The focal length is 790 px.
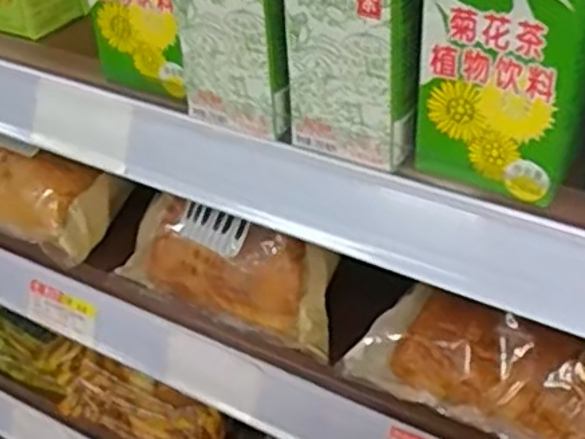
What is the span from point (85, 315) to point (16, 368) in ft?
0.713

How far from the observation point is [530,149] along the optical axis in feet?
1.038

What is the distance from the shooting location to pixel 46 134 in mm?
467

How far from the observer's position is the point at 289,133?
38.0cm

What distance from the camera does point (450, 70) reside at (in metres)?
0.320

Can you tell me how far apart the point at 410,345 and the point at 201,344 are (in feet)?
0.496

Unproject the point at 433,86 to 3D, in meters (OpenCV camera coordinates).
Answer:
(0.060, -0.057, 0.328)

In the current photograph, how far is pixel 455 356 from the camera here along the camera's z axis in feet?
1.402

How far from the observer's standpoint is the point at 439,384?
0.432m

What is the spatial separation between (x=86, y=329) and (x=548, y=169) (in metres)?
0.377

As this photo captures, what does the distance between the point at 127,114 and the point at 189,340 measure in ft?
0.576

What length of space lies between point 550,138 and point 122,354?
0.365 m

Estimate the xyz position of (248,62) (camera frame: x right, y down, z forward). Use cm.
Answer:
(-2.0, -7.4, 36.7)

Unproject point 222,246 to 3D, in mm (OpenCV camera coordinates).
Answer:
(-42, 16, 500)

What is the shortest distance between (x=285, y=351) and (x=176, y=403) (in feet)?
0.556

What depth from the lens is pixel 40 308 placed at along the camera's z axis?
59.4 cm

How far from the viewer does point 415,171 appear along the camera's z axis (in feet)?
1.176

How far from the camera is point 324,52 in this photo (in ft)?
1.122
